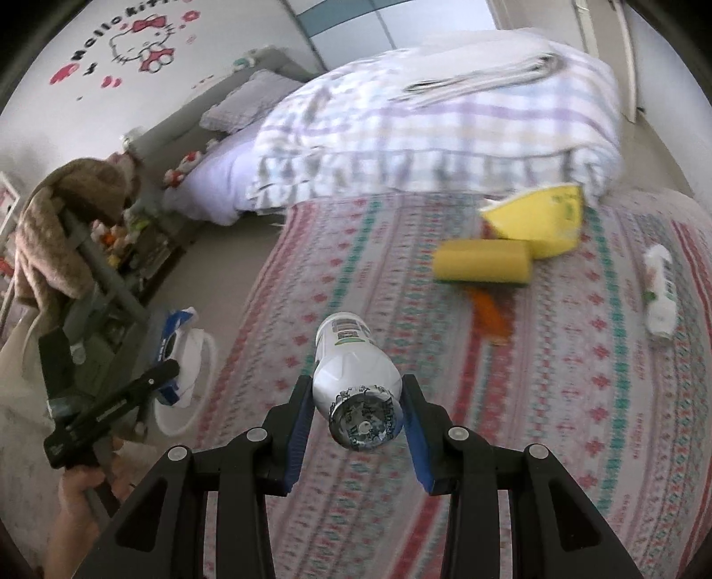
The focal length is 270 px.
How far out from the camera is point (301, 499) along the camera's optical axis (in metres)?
0.209

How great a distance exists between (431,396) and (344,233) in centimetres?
25.7

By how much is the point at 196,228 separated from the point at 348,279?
5.617 feet

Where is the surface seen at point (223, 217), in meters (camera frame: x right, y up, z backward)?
(-0.578, 0.411, -1.023)

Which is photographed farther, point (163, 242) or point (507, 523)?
point (163, 242)

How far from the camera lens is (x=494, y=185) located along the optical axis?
0.267 meters

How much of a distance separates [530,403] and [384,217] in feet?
0.961

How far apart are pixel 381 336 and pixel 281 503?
19.7cm

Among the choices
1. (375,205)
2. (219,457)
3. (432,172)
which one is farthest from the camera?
(375,205)

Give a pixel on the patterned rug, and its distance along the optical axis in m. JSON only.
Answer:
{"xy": [556, 379], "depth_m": 0.182}

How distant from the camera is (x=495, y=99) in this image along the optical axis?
0.657ft

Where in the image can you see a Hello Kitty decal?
(142, 40)

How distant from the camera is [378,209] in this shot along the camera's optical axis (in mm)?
375

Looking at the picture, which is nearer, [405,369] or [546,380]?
[546,380]

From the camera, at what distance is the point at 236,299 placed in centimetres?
95.4

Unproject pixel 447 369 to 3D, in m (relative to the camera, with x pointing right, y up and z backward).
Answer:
(0.078, -0.049, -0.229)

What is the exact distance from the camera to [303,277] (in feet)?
1.191

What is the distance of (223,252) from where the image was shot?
3.988 feet

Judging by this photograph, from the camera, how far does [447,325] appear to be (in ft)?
0.821
